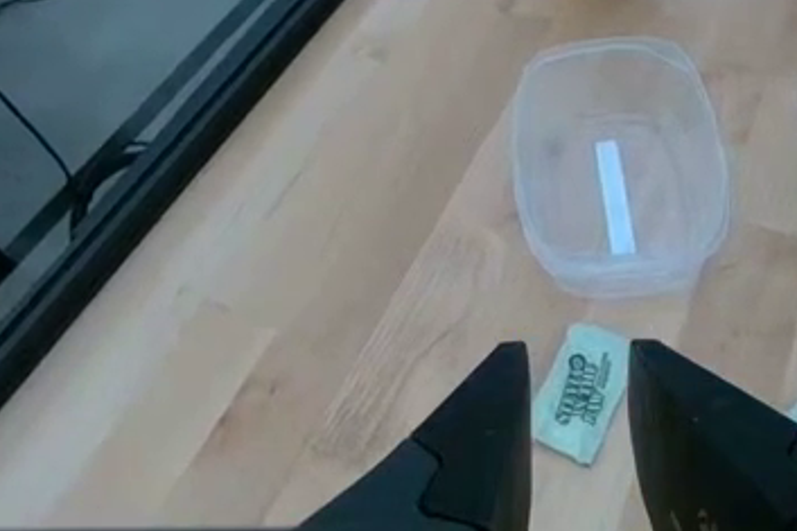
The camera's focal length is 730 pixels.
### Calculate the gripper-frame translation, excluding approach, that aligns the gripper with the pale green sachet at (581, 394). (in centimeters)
right 2.3, down 12.0

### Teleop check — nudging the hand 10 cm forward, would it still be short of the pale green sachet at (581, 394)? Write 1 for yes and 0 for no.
1

